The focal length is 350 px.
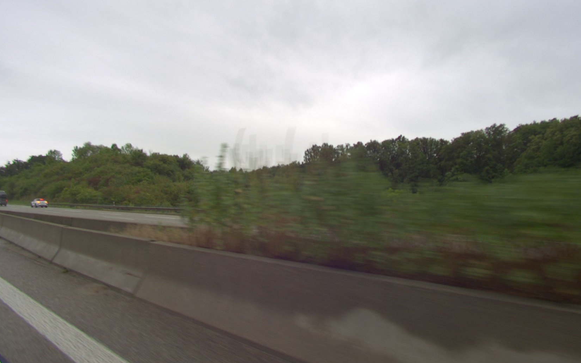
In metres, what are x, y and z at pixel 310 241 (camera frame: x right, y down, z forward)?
(0.76, 2.20, 13.26)

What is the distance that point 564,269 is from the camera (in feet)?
6.74

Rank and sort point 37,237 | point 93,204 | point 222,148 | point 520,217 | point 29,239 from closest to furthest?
point 520,217
point 222,148
point 37,237
point 29,239
point 93,204

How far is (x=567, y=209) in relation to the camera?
78.1 inches

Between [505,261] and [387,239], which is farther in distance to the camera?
[387,239]

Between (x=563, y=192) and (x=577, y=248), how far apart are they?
325mm

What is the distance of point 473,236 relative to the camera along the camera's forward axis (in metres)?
2.44

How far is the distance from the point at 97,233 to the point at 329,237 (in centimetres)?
888

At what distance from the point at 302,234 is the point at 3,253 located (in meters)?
11.1

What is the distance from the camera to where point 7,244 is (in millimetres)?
10432

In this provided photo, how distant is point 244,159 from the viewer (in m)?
4.21

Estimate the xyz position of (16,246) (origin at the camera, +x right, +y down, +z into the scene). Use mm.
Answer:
(-7892, 1810, 9853)

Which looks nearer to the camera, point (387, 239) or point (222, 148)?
point (387, 239)

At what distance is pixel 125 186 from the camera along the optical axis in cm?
7328

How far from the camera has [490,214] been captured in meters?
2.39

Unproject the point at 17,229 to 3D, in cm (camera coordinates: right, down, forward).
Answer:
(-871, 150, 1091)

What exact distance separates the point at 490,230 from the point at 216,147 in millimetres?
3006

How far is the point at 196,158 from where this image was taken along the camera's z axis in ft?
14.5

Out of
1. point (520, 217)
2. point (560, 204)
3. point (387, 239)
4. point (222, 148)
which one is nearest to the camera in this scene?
point (560, 204)

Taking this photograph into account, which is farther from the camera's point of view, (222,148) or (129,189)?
(129,189)

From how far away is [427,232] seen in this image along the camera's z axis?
266 centimetres

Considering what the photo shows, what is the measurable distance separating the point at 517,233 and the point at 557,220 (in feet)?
0.69

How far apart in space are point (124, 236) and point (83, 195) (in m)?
67.5
